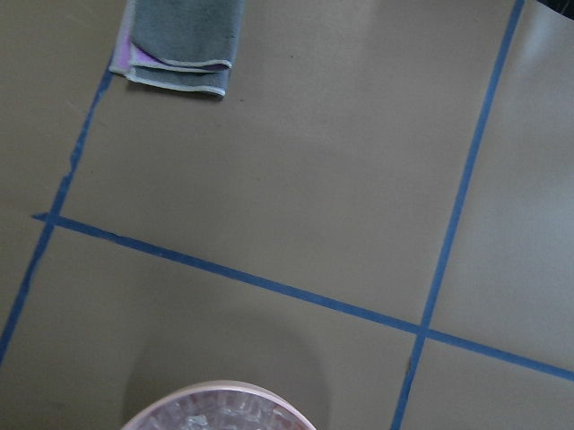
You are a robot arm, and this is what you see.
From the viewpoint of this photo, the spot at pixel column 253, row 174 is 44.2 cm away.
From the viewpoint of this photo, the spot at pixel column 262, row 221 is 43.9 cm away.
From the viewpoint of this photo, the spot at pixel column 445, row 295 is 45.2 cm away.
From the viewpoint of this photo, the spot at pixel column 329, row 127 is 45.4 cm away.
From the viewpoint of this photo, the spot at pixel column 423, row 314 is 44.8 cm away.
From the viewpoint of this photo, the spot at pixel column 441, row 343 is 44.8 cm away.
